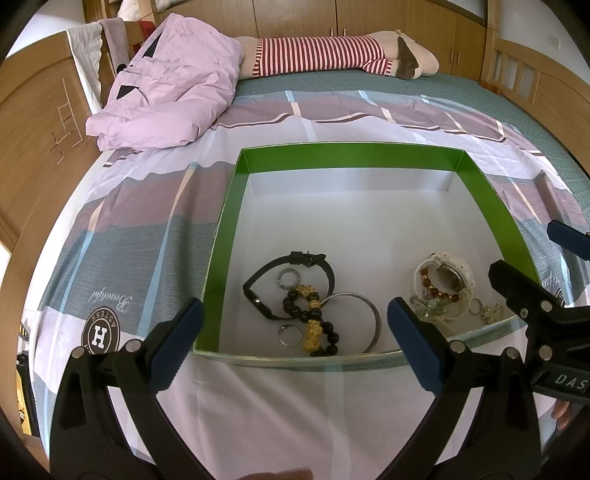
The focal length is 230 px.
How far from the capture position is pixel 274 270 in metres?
0.222

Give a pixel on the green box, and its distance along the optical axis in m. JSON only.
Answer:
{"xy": [225, 222], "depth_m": 0.181}

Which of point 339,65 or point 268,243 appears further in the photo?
point 339,65

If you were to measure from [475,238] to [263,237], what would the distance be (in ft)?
0.842

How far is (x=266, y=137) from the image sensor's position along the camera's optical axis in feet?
1.274

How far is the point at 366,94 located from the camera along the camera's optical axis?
504 millimetres

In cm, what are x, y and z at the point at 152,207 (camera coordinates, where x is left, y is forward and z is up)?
(22.1, 30.2, 4.2)

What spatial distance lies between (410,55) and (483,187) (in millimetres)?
821

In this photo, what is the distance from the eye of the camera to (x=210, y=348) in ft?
0.433

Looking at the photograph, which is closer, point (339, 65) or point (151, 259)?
point (151, 259)

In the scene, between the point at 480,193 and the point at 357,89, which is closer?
the point at 480,193

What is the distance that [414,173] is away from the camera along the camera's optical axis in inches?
9.85

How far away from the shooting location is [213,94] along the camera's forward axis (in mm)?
450

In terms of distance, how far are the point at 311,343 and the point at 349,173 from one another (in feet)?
0.630

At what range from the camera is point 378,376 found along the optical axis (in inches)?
6.00

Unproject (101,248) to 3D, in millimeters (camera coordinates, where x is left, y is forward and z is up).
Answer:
(305, 261, -21)

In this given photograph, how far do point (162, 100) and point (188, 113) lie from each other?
0.405ft

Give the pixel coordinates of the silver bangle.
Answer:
(372, 314)

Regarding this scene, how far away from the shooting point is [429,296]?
187 mm
